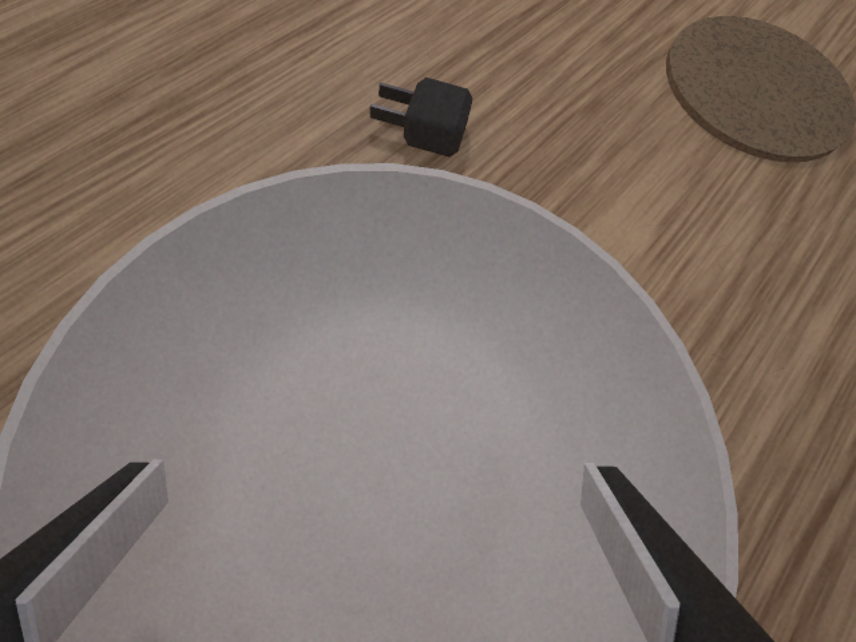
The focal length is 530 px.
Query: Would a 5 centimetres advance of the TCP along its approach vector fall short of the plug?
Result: Yep.
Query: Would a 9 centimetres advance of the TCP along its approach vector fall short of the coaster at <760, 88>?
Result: Yep.
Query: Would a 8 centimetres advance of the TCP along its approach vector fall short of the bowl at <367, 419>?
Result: Nope.
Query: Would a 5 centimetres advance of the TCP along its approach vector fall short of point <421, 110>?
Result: Yep.
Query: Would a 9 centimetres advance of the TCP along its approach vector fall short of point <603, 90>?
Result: Yep.
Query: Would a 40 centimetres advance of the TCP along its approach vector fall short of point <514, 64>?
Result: Nope.
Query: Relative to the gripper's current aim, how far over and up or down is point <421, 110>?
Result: Right 1.0 centimetres, up 9.2 centimetres.
